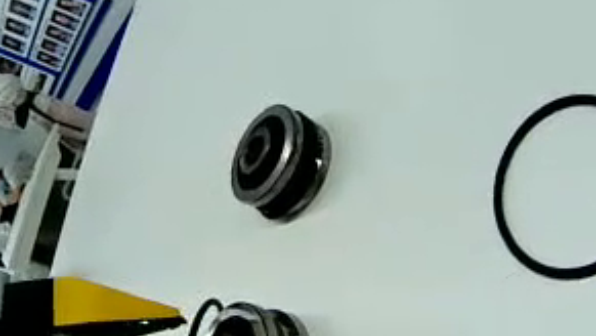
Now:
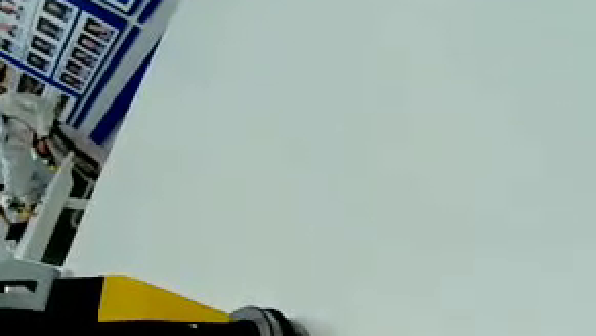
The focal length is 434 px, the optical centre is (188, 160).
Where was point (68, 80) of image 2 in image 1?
[45, 59]
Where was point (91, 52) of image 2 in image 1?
[65, 28]
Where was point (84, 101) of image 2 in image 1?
[63, 77]
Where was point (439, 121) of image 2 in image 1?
out of view
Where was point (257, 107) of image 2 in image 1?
[245, 2]
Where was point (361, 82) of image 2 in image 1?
out of view
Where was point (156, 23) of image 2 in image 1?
out of view
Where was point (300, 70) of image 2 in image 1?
out of view
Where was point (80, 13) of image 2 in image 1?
out of view
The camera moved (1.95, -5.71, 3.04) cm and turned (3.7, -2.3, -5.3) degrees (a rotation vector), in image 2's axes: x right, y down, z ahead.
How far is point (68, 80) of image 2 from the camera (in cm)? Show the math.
In image 1: (45, 59)
Lens distortion: too large to triangulate
Estimated depth ≈ 352.3 cm
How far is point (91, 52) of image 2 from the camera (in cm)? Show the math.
In image 1: (65, 28)
Lens distortion: too large to triangulate
Estimated depth ≈ 318.2 cm
